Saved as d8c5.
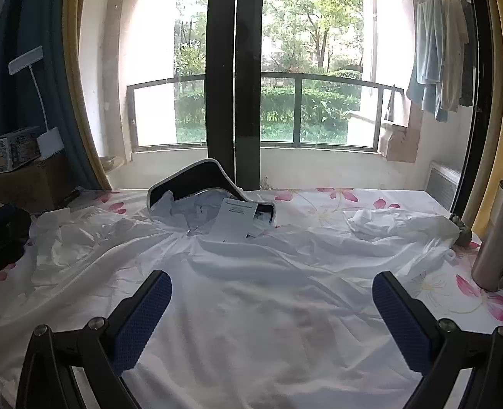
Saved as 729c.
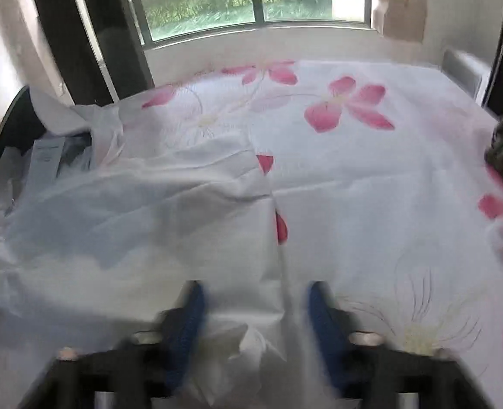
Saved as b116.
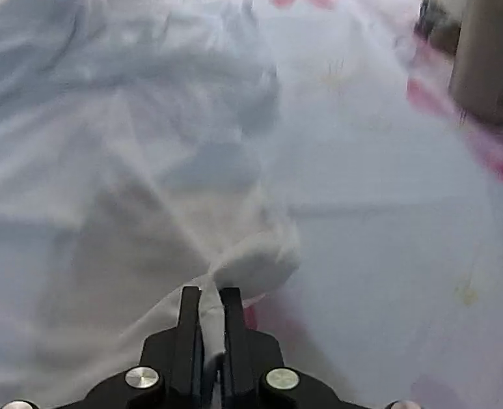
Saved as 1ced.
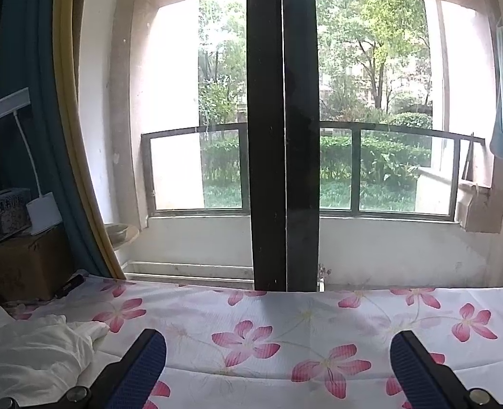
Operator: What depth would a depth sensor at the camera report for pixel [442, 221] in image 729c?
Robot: 139 millimetres.
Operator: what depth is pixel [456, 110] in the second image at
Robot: 215 millimetres.
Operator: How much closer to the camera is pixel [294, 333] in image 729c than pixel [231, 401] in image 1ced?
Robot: 171 millimetres.
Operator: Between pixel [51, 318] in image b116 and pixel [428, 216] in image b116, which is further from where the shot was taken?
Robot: Pixel [428, 216] in image b116.
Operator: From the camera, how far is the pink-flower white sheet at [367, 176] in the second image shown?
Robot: 173 millimetres.
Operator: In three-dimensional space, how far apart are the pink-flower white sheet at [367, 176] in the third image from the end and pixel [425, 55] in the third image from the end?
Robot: 1964 millimetres.
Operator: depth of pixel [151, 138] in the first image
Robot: 1979 millimetres.
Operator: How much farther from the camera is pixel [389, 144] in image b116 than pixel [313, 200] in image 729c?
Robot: 72 millimetres.
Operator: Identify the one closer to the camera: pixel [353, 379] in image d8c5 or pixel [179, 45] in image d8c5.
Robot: Pixel [353, 379] in image d8c5.
